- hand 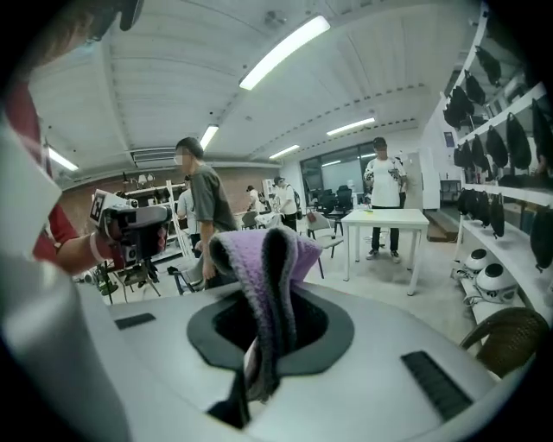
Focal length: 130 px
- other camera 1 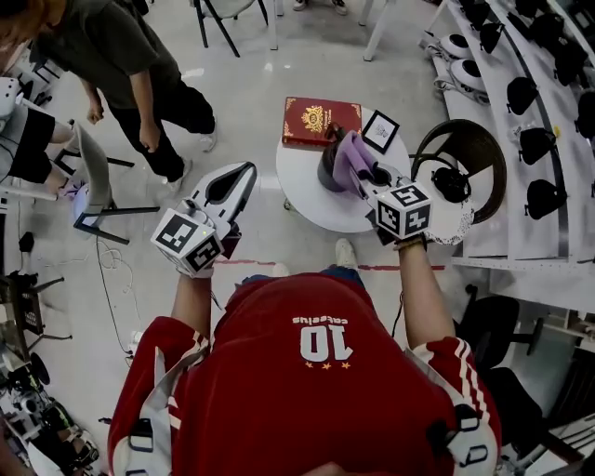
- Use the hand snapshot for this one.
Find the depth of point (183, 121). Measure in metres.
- Around 1.90 meters.
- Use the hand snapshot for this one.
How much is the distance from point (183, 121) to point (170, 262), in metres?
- Around 3.21 meters.
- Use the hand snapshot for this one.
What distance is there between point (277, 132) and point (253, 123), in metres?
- Around 0.88 meters.
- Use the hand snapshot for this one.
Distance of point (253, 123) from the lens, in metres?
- Around 2.72 meters.
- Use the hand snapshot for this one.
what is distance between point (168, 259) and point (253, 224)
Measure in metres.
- Around 2.55 meters.
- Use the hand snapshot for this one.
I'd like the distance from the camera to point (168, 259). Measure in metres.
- Around 2.81 meters.
